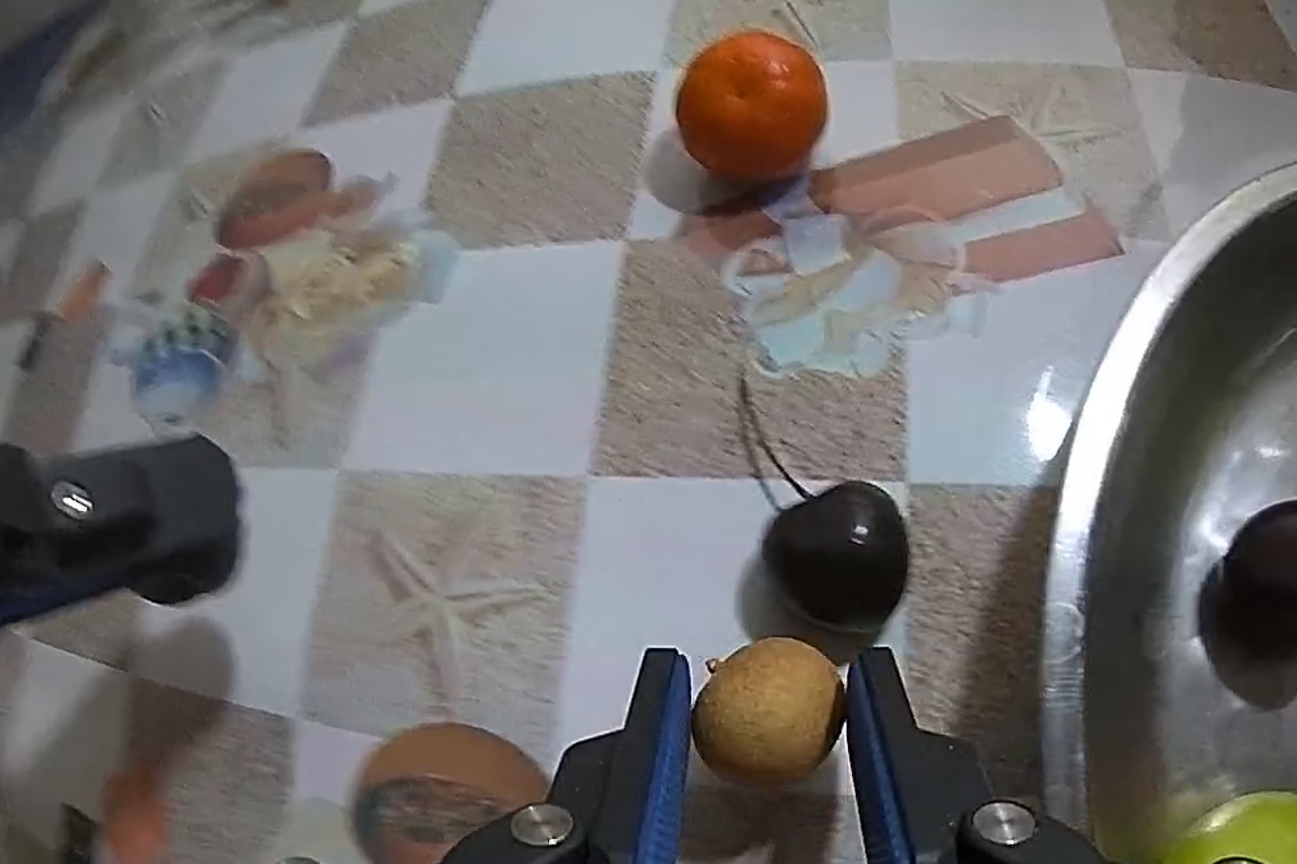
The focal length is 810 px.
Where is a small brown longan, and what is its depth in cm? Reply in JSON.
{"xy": [765, 710], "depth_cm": 11.8}
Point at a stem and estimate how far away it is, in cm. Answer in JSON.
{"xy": [769, 449], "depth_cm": 16.7}
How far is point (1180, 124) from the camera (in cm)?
18.3
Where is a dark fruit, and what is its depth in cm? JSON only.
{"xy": [1289, 595], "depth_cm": 12.3}
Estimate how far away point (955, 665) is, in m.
0.147
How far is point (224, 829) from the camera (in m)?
0.150
